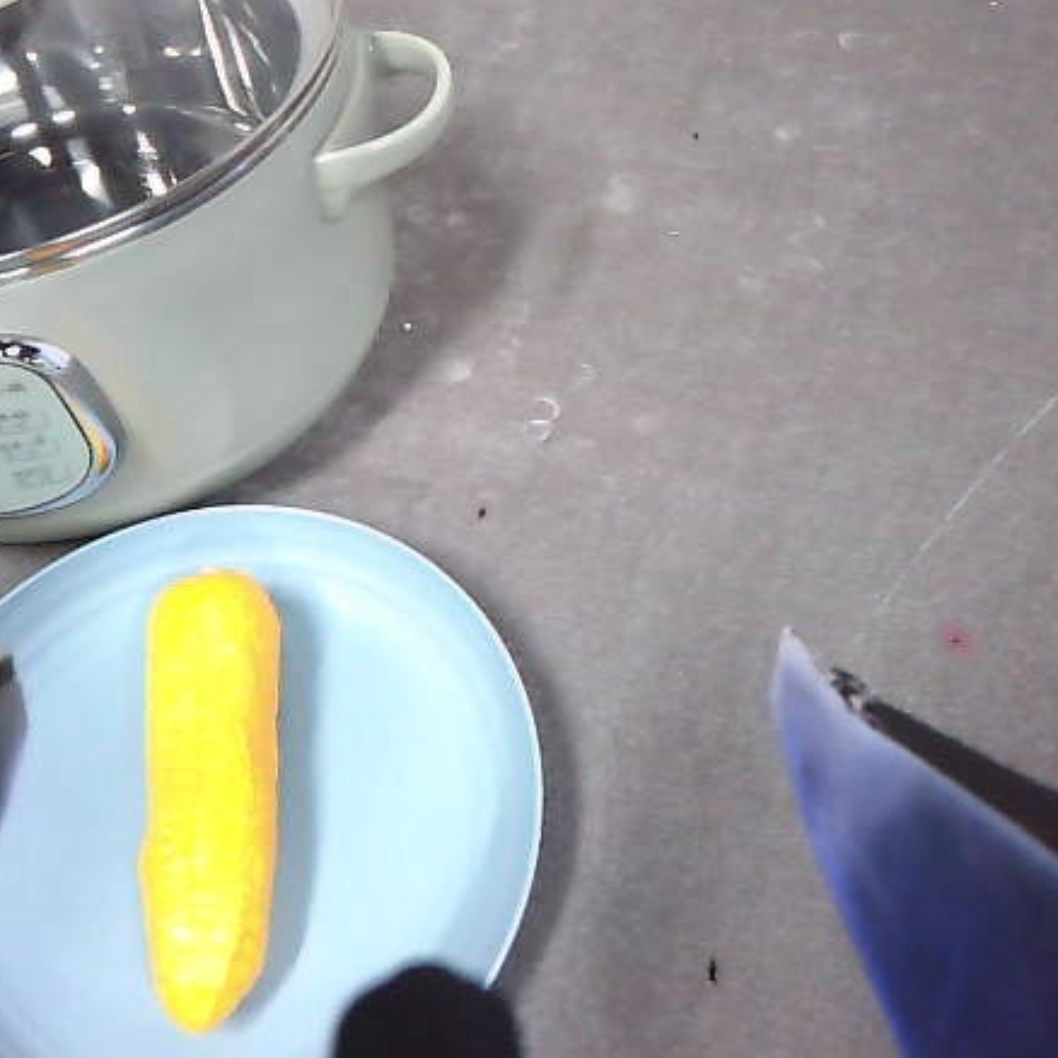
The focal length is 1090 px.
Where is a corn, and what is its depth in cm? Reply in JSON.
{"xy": [213, 629], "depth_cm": 33.2}
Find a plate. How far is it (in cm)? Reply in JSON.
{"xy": [407, 853], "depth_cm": 31.8}
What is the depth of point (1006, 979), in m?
0.092
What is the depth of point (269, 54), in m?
0.421
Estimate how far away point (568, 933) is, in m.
0.305
